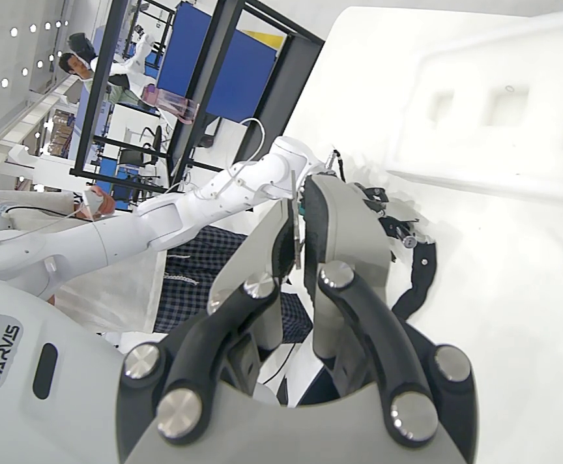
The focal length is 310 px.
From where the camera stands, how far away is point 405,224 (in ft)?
1.52

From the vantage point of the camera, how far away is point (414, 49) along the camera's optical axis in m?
0.50

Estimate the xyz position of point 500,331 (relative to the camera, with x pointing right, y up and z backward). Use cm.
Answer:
(25.3, -11.8, -34.7)

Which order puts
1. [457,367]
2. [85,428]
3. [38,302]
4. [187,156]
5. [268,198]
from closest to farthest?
[457,367]
[85,428]
[38,302]
[268,198]
[187,156]

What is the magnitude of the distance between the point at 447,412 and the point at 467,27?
556mm

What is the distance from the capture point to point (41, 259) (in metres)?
0.54

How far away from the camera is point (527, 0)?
851 millimetres

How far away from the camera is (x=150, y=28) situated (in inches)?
134.69

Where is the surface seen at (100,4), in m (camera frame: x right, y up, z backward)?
(-3.179, 3.916, -5.055)

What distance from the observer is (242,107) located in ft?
6.63

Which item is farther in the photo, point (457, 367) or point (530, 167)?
point (530, 167)

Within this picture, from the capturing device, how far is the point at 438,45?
16.44 inches

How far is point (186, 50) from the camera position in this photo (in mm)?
1779

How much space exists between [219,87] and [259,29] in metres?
0.90

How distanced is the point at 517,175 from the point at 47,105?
6733 mm

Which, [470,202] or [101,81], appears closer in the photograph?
[470,202]

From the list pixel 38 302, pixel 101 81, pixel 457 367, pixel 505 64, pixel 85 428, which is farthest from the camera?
pixel 101 81

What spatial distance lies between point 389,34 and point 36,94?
6.85m

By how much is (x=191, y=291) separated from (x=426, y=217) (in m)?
0.70

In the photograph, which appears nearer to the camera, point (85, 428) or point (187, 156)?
point (85, 428)

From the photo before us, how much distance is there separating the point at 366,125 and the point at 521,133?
1.003ft

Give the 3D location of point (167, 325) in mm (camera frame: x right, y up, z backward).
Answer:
(-314, -250, -897)

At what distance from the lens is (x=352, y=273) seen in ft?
0.28
